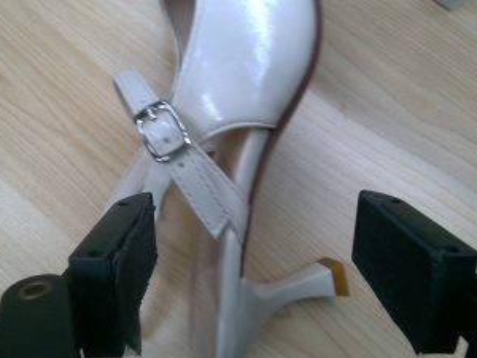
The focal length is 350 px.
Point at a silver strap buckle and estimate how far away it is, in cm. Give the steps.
Pixel: (148, 115)
Edge pixels: (148, 107), (176, 155)
Span in pixels = √((176 − 148)² + (155 − 107)²) = 56 px
True span ≈ 1.6 cm
Depth = focal length × true span / span in pixels = 350 × 1.6 / 56 = 10.0 cm
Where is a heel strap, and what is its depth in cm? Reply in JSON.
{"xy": [178, 163], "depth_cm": 10.1}
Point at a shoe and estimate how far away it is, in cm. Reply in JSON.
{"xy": [247, 42], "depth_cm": 11.3}
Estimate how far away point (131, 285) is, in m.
0.072
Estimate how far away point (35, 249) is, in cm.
16.8
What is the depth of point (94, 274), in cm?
6.4
